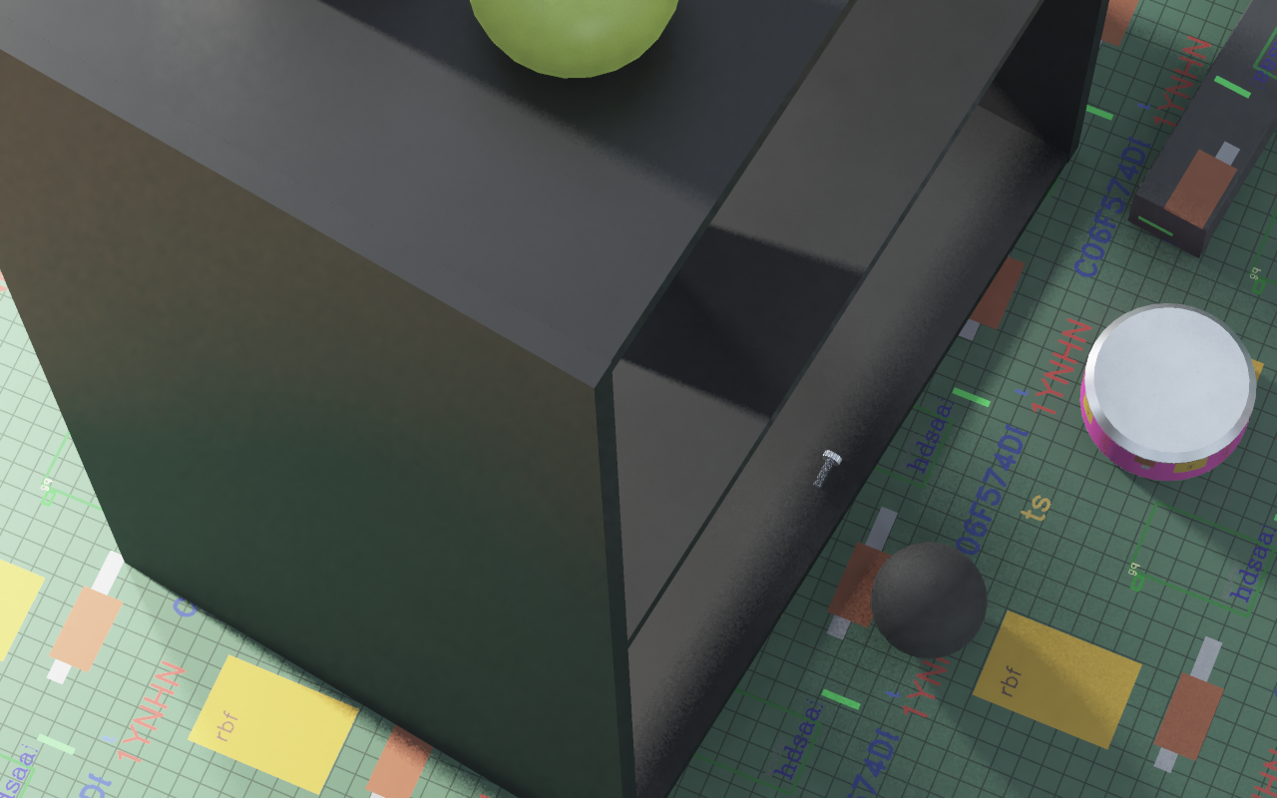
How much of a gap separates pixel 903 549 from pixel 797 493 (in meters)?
0.07

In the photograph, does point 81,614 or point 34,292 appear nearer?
point 34,292

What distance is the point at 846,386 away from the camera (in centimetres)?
202.4

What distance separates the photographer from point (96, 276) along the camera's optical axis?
157.8cm

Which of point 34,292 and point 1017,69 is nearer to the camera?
point 34,292

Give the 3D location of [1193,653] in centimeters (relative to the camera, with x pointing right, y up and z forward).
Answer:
(27.3, -12.5, 198.4)

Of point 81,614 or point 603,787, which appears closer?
point 603,787

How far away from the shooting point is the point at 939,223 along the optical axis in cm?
205.5

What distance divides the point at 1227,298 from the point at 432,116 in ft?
2.51

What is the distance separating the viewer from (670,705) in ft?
6.45

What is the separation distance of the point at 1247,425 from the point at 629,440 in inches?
18.33

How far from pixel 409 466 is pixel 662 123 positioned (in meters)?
0.23

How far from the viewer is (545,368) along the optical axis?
1.36 metres

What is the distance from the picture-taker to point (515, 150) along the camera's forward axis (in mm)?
1378

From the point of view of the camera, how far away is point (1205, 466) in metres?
2.00

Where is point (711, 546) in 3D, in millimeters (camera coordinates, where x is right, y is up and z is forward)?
(36, -73, 1995)

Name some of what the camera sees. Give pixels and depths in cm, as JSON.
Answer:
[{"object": "bolt", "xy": [826, 467], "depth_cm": 200.2}]

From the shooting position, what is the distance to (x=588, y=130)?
1380mm
